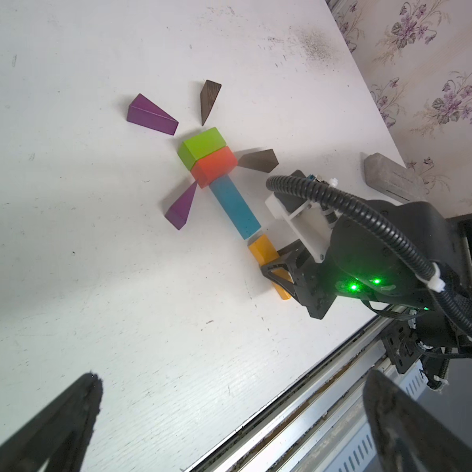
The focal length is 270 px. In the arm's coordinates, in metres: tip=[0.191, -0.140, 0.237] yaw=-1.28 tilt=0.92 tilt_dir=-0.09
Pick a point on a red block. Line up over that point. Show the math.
Red block: at (214, 164)
Spot straight below the gripper: (141, 356)
Error right in the picture ≈ 0.067 m
Error up in the picture ≈ 0.227 m
Picture right, in the arm's axes = (cos(yaw), sin(yaw)) = (cos(-1.28), sin(-1.28)) = (0.287, -0.958)
Picture up, in the arm's axes = (-sin(yaw), cos(yaw)) = (0.958, 0.287)
Move = error right × picture right + error up × picture up = 0.067 × (0.287, -0.958) + 0.227 × (0.958, 0.287) = (0.237, 0.001) m
Target = tip + move = (0.191, -0.140) + (0.237, 0.001) = (0.428, -0.139) m
Distance to move = √(0.237² + 0.001²) = 0.237 m
Lined up before moving (within 0.02 m)? 0.237 ≥ 0.02, so no
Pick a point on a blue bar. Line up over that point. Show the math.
Blue bar: at (234, 210)
Spot straight below the gripper: (141, 356)
Error right in the picture ≈ 0.105 m
Error up in the picture ≈ 0.177 m
Picture right, in the arm's axes = (cos(yaw), sin(yaw)) = (cos(-1.28), sin(-1.28)) = (0.287, -0.958)
Picture up, in the arm's axes = (-sin(yaw), cos(yaw)) = (0.958, 0.287)
Move = error right × picture right + error up × picture up = 0.105 × (0.287, -0.958) + 0.177 × (0.958, 0.287) = (0.200, -0.050) m
Target = tip + move = (0.191, -0.140) + (0.200, -0.050) = (0.391, -0.190) m
Distance to move = √(0.200² + (-0.050)²) = 0.206 m
Lined up before moving (within 0.02 m)? 0.206 ≥ 0.02, so no
